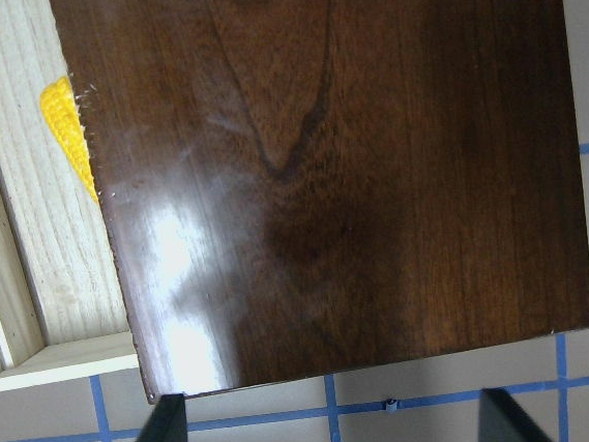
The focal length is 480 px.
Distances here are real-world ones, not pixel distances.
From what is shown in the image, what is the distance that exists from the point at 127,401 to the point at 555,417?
0.456 m

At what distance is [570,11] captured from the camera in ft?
1.508

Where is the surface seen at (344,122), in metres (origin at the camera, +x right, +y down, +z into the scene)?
(0.026, -0.052, 0.257)

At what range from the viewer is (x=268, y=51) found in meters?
0.252

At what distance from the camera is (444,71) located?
10.00 inches

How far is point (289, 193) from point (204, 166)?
48 mm

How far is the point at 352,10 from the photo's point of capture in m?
0.250

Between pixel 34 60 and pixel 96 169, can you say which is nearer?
pixel 96 169

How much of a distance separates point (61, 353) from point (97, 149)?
172 mm

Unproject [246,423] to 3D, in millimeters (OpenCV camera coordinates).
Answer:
(-50, 215, 504)

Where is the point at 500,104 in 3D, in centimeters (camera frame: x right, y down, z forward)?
(10.9, -6.2, 25.6)

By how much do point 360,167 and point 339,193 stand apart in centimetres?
1.8

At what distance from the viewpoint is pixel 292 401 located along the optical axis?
501 millimetres

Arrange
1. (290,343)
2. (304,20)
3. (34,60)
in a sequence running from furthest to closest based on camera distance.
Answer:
(34,60) > (290,343) > (304,20)

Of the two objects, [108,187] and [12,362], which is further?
[12,362]

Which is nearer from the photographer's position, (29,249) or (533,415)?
(29,249)

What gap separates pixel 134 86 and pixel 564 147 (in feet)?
0.760

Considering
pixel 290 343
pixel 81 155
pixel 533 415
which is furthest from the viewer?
pixel 533 415

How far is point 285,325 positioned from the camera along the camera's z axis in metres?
0.271

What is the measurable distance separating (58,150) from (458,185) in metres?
0.274

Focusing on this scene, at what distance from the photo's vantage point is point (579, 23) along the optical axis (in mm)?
462

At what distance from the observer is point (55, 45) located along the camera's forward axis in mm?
337

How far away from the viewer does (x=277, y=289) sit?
0.269 metres
